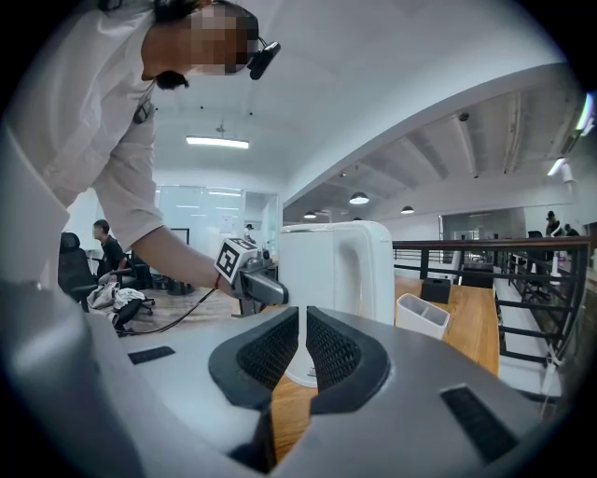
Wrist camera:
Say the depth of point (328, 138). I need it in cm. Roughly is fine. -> 213
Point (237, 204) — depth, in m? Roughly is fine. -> 3.63
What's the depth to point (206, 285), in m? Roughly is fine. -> 0.27
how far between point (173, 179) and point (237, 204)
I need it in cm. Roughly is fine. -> 194
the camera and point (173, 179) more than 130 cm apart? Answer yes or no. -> Yes.
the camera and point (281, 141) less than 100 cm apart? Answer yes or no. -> No.
